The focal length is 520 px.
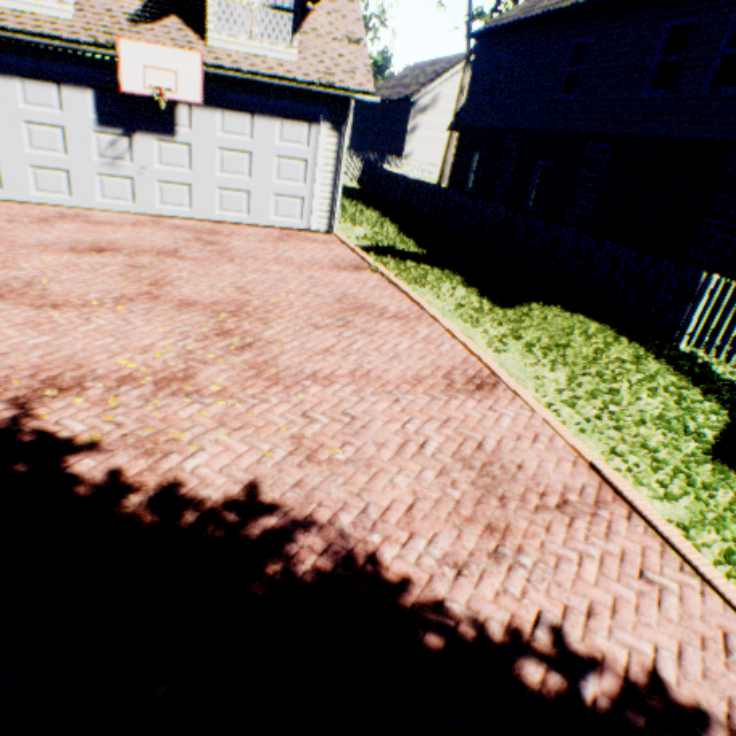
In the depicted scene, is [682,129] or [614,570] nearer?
[614,570]

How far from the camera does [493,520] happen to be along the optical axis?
4.85m

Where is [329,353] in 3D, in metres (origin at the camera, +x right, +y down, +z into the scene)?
(-0.57, -0.18, 7.47)

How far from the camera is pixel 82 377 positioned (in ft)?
18.8

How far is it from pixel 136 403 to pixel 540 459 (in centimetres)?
455

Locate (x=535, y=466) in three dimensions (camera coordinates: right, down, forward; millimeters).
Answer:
(1864, 1124, 5787)

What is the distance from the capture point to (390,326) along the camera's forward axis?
29.2 feet

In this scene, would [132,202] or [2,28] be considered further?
[132,202]

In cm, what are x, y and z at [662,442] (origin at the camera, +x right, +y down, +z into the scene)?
(383, 100, 687)

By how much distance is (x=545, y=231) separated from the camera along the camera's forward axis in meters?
13.9

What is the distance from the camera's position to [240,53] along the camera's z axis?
1293 centimetres

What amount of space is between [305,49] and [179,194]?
4.80m

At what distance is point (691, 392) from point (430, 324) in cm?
420

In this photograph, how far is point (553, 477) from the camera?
5.66m

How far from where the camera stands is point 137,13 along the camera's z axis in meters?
12.5

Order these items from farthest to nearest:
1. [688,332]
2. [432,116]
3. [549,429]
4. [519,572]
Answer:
1. [432,116]
2. [688,332]
3. [549,429]
4. [519,572]

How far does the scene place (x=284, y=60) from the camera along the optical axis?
1329 centimetres

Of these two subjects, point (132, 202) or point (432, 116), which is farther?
point (432, 116)

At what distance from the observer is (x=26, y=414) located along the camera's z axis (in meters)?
4.93

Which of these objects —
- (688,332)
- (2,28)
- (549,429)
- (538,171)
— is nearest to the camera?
(549,429)

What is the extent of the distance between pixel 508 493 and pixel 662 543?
4.96 feet

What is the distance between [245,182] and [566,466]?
1144cm

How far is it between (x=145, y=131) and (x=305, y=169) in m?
4.01
